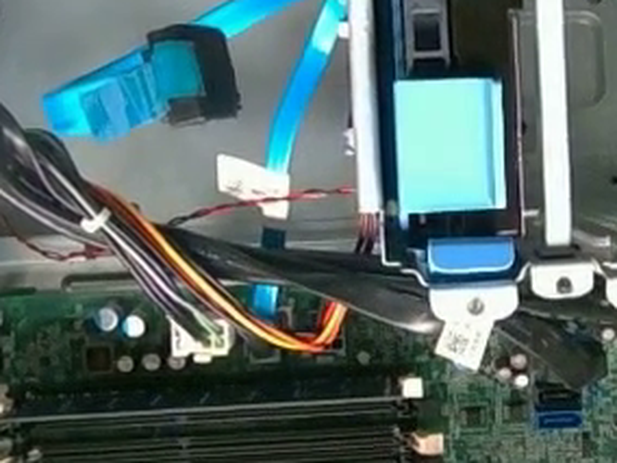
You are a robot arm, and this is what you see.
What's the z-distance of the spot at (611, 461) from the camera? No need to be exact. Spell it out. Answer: Thirty-one centimetres.
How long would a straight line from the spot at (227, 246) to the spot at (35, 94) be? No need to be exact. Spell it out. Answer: Twelve centimetres.
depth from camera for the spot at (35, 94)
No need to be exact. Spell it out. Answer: Thirty-four centimetres.
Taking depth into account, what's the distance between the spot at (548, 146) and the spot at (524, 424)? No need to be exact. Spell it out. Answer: Seventeen centimetres.
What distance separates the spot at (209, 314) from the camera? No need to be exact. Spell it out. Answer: Twenty-nine centimetres.
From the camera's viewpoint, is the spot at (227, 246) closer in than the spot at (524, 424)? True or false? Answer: True.
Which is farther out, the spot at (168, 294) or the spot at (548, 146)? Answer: The spot at (168, 294).
